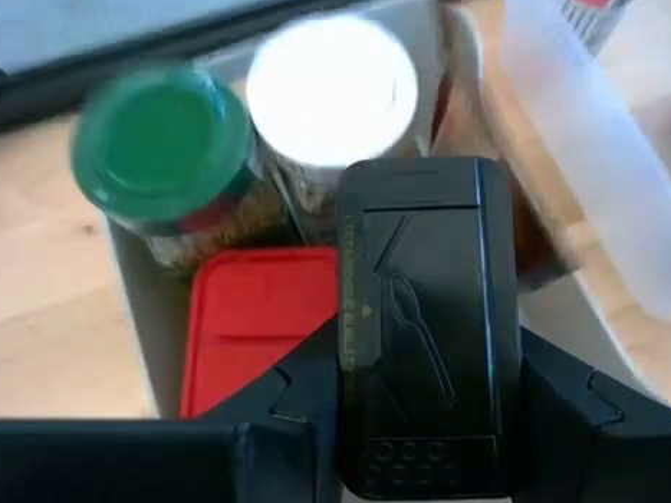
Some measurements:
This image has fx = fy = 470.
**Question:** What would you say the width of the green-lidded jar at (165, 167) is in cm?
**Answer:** 4.2cm

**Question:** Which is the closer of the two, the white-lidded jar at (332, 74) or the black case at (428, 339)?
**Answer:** the black case

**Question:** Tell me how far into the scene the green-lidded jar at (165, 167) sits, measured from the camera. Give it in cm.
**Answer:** 11.3cm

